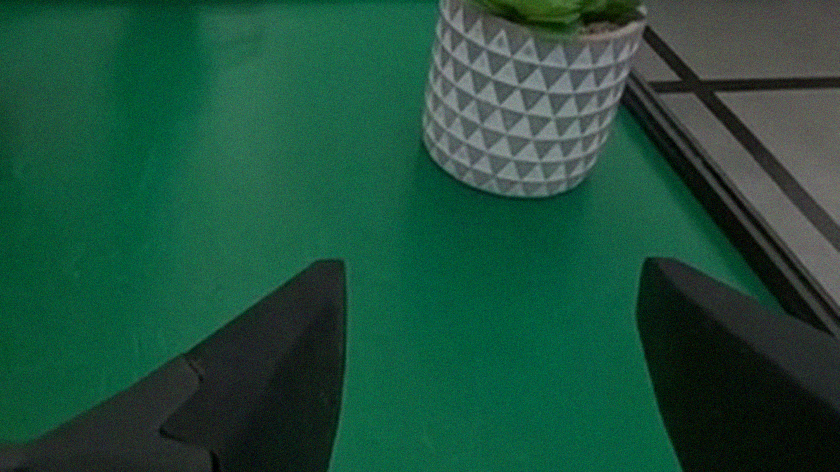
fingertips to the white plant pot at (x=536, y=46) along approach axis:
34.0 cm
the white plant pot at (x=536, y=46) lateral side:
right
